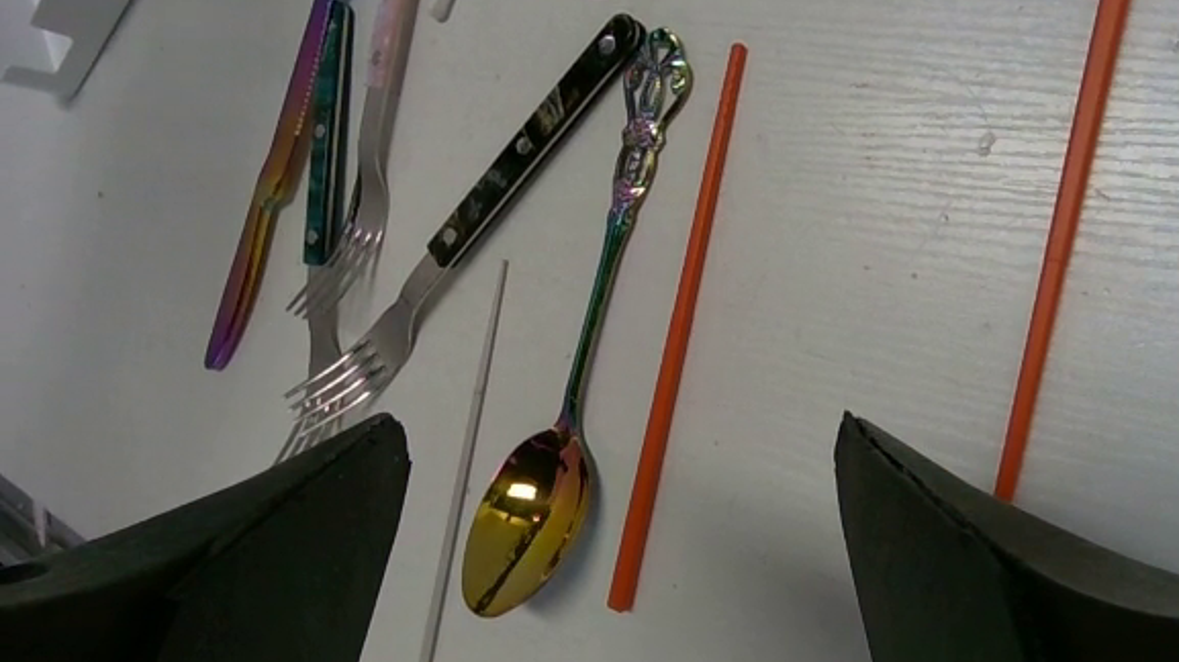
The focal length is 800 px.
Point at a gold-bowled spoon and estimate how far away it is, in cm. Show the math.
Pixel: (534, 507)
Endpoints: (497, 614), (684, 60)
Size in the image = √((684 − 497)² + (614 − 60)²) = 585 px
Physical size ≈ 19.3 cm
Distance = focal length × physical size / size in the image = 800 × 19.3 / 585 = 26.4 cm
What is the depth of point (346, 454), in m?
0.12
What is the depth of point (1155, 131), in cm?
19.1
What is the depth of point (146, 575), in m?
0.07
